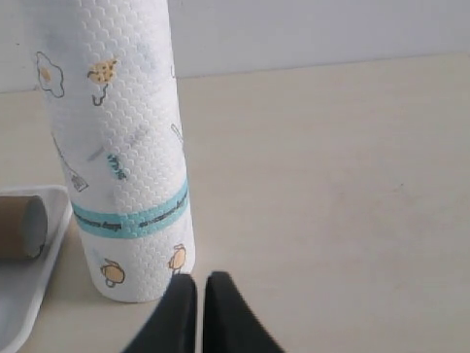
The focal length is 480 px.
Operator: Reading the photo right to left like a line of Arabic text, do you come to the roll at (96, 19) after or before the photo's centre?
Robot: After
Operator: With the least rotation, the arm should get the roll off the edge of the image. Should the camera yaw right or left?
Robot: Right
